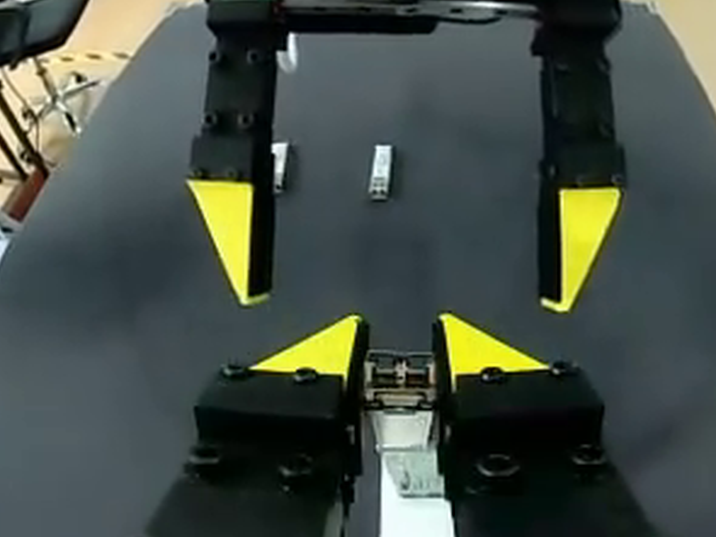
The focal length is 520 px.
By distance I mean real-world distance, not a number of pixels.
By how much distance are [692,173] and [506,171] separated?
0.168 meters

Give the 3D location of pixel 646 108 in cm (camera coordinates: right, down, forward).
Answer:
(27.4, -14.1, 41.4)

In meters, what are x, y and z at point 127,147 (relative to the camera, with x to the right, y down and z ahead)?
(-0.239, -0.111, 0.478)

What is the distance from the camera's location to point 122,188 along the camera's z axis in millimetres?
445

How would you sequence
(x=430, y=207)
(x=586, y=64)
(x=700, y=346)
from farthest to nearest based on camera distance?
(x=430, y=207)
(x=700, y=346)
(x=586, y=64)

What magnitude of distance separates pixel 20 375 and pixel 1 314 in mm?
70

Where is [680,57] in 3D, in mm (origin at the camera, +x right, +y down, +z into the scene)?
(357, -217, 448)

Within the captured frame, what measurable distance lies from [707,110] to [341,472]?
1.648 feet

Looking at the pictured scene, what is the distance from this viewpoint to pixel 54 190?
0.456 metres

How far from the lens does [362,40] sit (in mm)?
529

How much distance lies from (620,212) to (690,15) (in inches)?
81.71

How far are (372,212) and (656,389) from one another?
0.245 meters

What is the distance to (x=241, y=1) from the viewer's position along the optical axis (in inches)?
5.65

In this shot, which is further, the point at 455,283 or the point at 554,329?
the point at 455,283

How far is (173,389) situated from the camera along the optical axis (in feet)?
1.093

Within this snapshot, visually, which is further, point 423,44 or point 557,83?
point 423,44

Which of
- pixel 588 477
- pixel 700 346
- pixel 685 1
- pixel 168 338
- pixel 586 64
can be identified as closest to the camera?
pixel 588 477

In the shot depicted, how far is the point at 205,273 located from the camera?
1.262 ft

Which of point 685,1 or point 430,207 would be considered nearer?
point 430,207

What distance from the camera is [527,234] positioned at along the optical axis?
0.365 meters

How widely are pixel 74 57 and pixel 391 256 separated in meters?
2.396

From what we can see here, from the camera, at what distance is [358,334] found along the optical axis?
0.364 ft

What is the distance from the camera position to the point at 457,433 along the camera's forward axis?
0.259 feet
